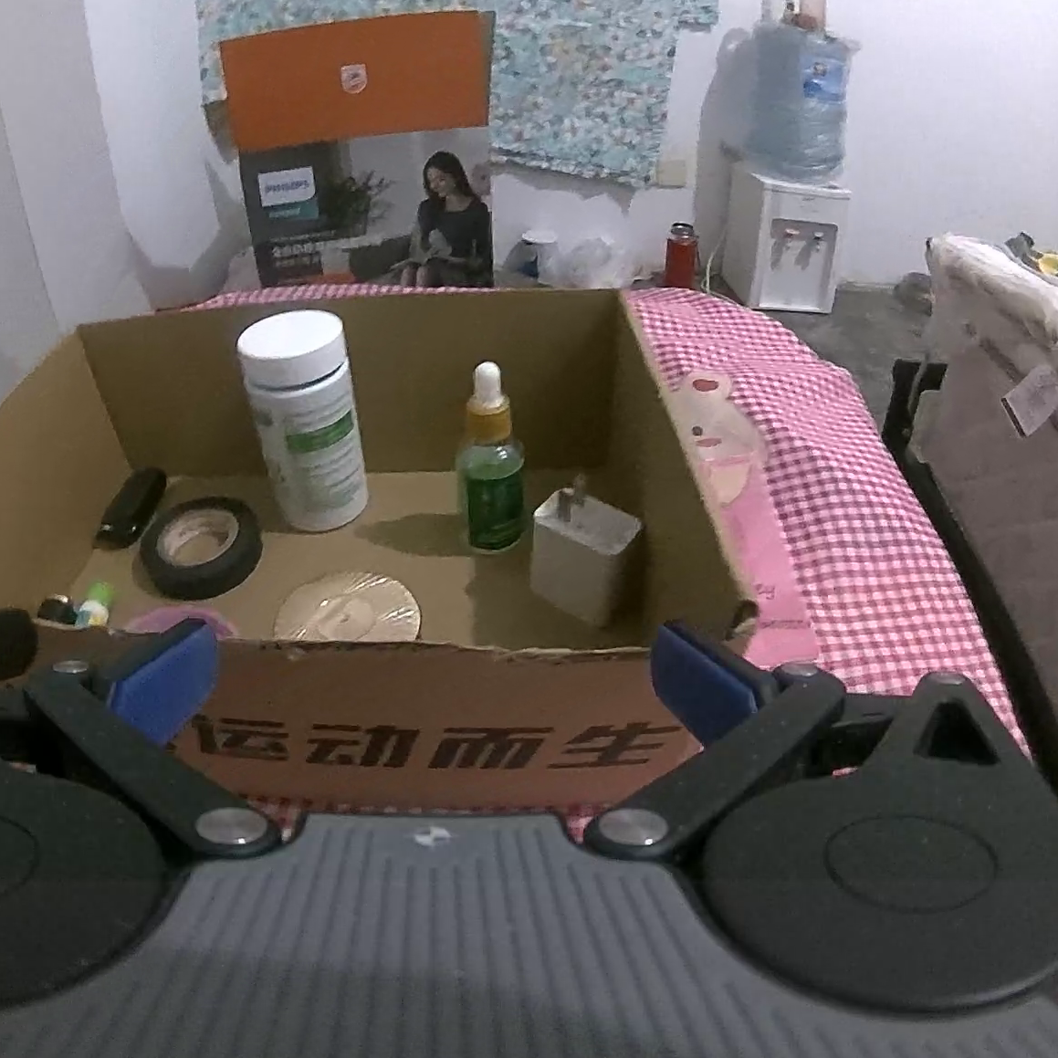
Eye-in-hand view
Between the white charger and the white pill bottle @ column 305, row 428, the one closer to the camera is the white charger.
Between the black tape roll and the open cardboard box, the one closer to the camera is the open cardboard box.
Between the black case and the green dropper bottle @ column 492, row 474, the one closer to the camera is the green dropper bottle.
